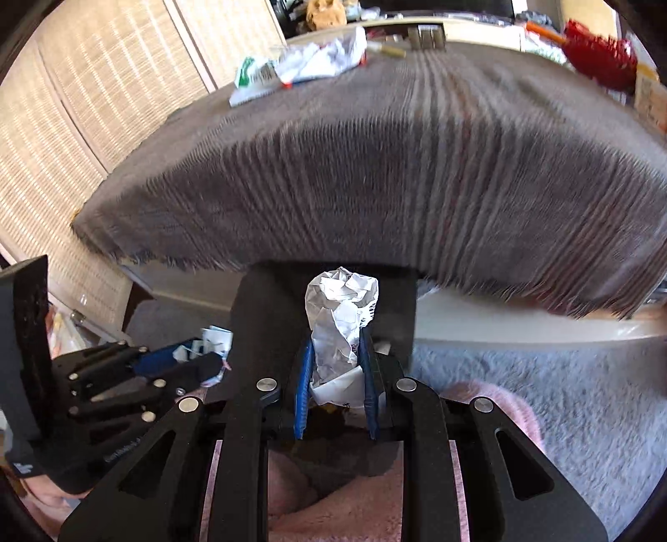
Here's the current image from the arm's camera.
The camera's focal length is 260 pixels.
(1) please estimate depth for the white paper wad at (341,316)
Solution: Measured from the camera, the white paper wad at (341,316) is 12 centimeters away.
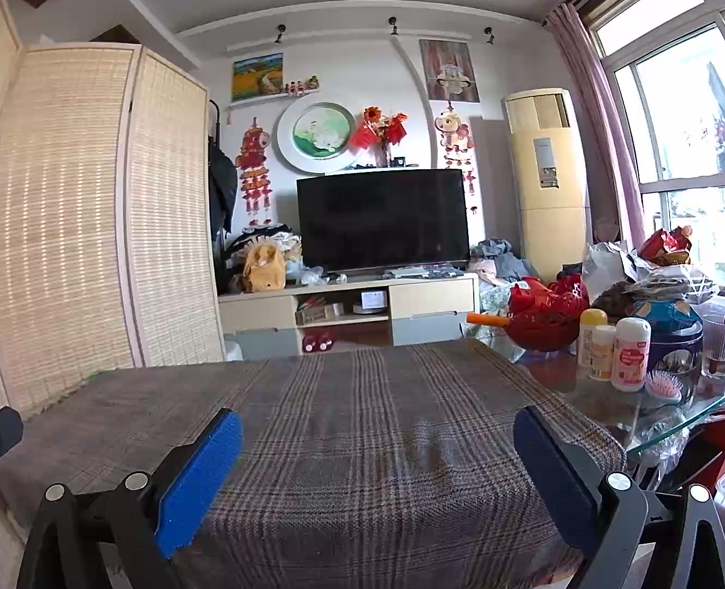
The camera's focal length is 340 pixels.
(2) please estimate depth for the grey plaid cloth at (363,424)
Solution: Measured from the camera, the grey plaid cloth at (363,424) is 41 centimeters away.
